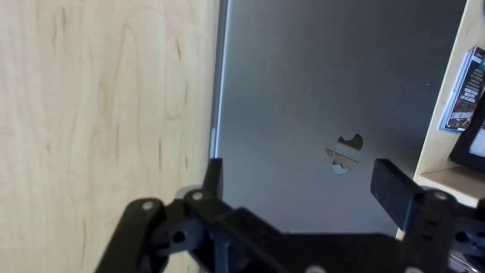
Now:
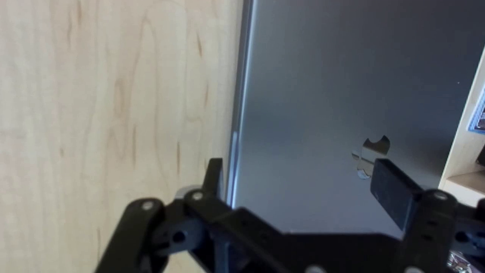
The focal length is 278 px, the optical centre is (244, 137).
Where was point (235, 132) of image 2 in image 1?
[213, 128]
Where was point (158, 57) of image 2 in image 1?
[139, 60]
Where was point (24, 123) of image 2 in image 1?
[12, 121]
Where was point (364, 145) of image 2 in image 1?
[338, 141]
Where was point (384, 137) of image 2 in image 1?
[357, 135]
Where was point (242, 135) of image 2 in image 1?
[220, 130]
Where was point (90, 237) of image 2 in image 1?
[76, 229]
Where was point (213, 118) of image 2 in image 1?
[192, 117]
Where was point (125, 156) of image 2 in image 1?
[108, 152]
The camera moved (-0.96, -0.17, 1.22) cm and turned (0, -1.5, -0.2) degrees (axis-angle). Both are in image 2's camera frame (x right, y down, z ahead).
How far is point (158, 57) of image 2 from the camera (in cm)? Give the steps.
Same point in image 1: (139, 60)
Lens distortion: small
With the camera's turn undone = (139, 60) rotated by (0, 1.5, 0.2) degrees = (148, 60)
Disparity in x = 148 - 158 = -10 px
Pixels from centre = 148 - 244 = -96 px
Depth = (focal length × move right - pixels from centre × move ahead) / disparity = (278 × (-0.96) - (-96) × 1.22) / (-10) = (-266.88 - (-117.12)) / (-10) = -149.76 / (-10) = 15.0 cm
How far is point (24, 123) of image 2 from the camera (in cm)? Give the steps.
Same point in image 1: (12, 121)
Lens distortion: small
With the camera's turn undone = (12, 121) rotated by (0, 1.5, 0.2) degrees = (24, 121)
Disparity in y = 121 - 123 = -2 px, too small to triangulate
Depth by eye ≈ 12.5 cm
